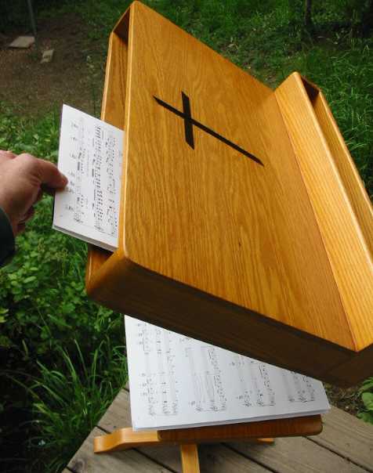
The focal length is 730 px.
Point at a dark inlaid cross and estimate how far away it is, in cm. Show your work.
Pixel: (200, 126)
Endpoints: (153, 95), (262, 165)
Apparent size = sqrt((262 - 153)^2 + (165 - 95)^2) = 130 px
True size: about 15.8 cm
Depth = focal length * true size / apparent size = 730 * 15.8 / 130 = 88.7 cm
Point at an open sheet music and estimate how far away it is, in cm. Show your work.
Pixel: (208, 383)
Endpoints: (128, 369), (329, 406)
Apparent size = sqrt((329 - 128)^2 + (406 - 369)^2) = 204 px
True size: about 28.0 cm
Depth = focal length * true size / apparent size = 730 * 28.0 / 204 = 100.2 cm
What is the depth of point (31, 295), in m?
1.514
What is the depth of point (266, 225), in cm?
84.3
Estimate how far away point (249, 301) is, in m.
0.744
